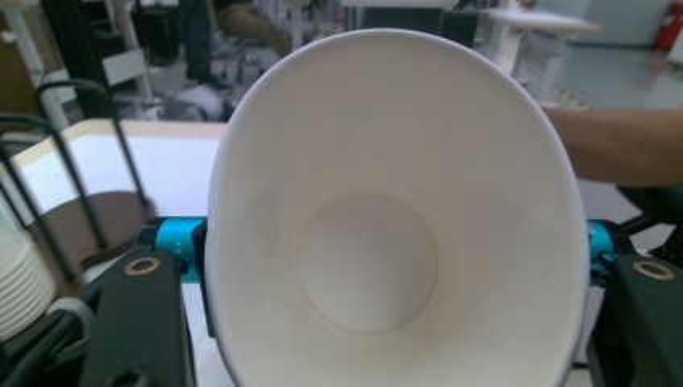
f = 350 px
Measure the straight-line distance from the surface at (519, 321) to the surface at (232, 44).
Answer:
Looks like 381 centimetres.
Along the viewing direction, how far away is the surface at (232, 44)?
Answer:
The camera is 340 centimetres from the surface at (232, 44).
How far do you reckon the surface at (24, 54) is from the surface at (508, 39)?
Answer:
Around 334 centimetres, point to point.
